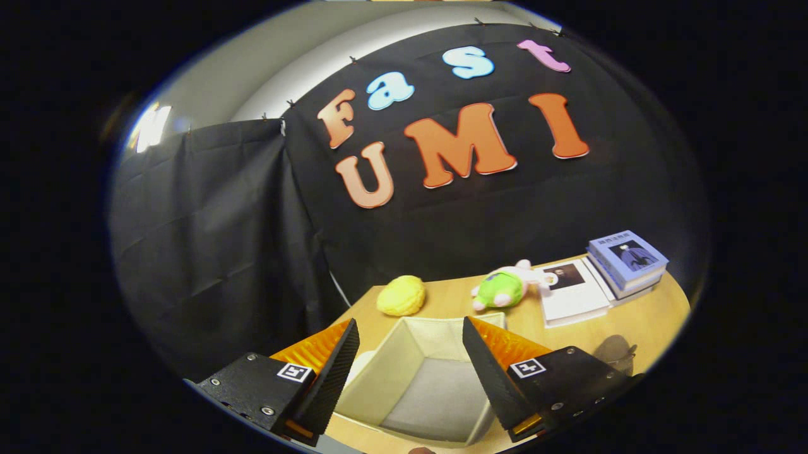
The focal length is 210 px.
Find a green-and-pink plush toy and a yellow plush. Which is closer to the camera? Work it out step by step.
Green-and-pink plush toy: at (505, 289), depth ≈ 41.6 cm
Yellow plush: at (401, 295), depth ≈ 58.9 cm
Comparison: 41.6 < 58.9
Closer to the camera: green-and-pink plush toy
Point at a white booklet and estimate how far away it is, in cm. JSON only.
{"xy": [572, 292], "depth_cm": 36.0}
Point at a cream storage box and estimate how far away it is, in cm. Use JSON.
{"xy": [379, 385], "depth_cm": 24.7}
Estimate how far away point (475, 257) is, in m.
0.767
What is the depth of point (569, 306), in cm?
32.6
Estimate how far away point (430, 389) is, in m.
0.282
